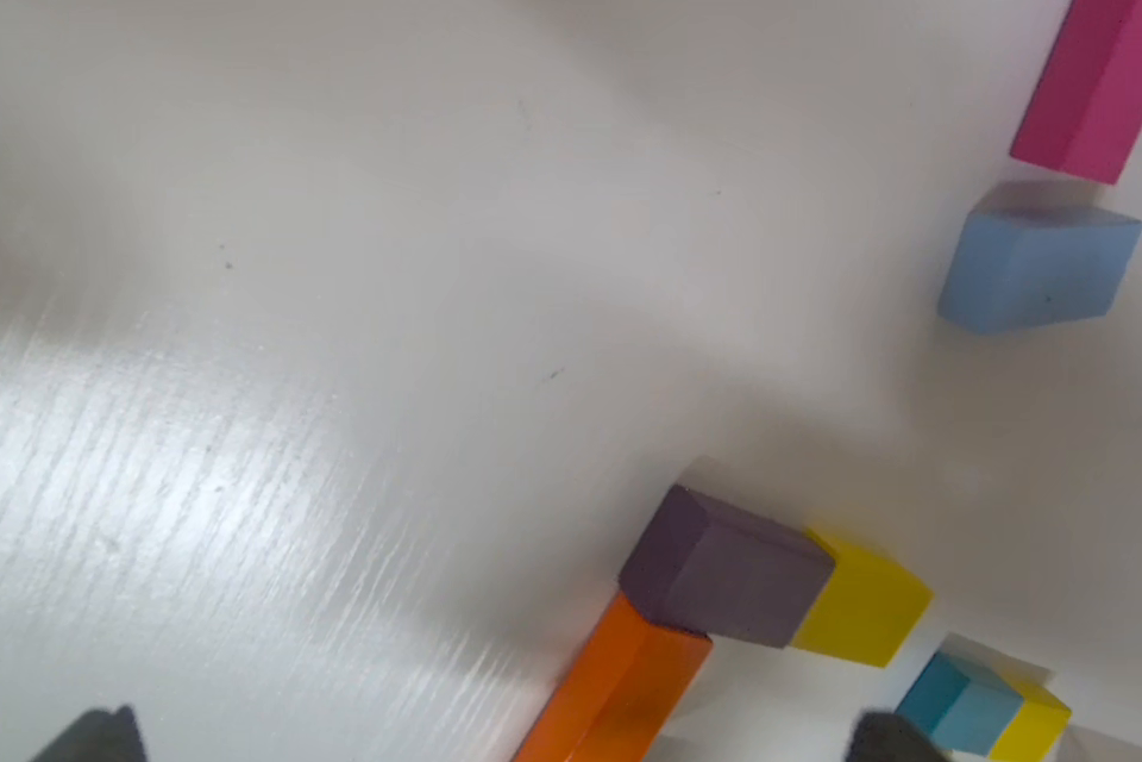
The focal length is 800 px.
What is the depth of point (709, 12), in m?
0.153
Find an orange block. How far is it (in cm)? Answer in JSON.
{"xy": [612, 704], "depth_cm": 20.1}
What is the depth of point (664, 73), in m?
0.154
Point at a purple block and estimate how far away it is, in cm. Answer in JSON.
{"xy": [723, 575], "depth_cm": 20.1}
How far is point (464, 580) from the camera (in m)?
0.180
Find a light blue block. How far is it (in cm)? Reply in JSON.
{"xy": [1040, 262], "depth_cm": 21.3}
